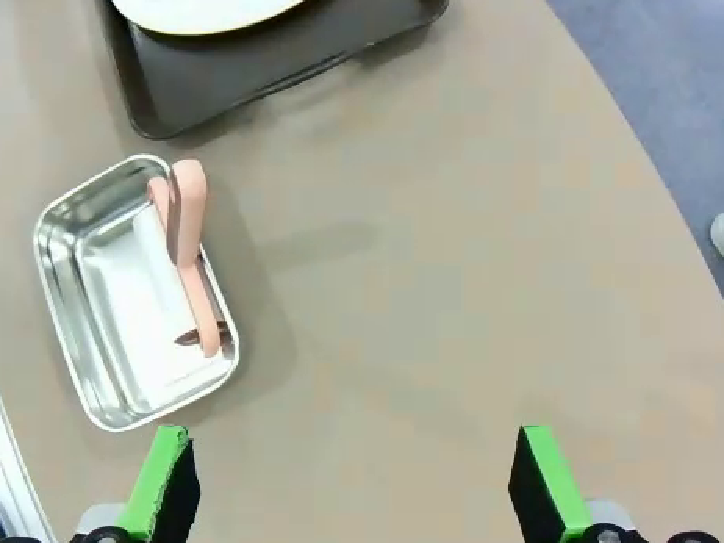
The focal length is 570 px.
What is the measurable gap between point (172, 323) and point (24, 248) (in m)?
0.172

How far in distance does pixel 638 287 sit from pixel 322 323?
24.7 centimetres

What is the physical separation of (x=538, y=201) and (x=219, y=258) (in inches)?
9.97

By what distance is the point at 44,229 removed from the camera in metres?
0.397

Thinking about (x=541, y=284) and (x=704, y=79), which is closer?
(x=541, y=284)

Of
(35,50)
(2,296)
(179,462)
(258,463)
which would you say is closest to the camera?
(179,462)

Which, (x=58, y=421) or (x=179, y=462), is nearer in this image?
(x=179, y=462)

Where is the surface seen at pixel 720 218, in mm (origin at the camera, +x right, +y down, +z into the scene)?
(895, -143, 1222)

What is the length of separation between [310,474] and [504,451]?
14.4cm

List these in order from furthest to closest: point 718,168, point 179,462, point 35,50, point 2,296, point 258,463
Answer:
point 718,168 > point 35,50 > point 2,296 > point 258,463 > point 179,462

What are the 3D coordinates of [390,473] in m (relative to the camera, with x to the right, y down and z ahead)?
(0.020, 0.147, 0.396)

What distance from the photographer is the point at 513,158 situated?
0.435 m

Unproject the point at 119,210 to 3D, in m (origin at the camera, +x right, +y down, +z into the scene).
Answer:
(-0.201, -0.052, 0.440)

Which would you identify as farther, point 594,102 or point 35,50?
point 35,50

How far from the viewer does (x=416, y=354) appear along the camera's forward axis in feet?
1.349

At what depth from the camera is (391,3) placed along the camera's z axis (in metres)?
0.469

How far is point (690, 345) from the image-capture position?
0.396 meters

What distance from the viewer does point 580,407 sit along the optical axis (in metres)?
0.394

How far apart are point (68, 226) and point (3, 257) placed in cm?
10.1

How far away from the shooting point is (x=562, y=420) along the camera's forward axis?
394 mm

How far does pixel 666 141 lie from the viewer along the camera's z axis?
1.336m

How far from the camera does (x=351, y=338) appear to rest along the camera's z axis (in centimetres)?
41.7
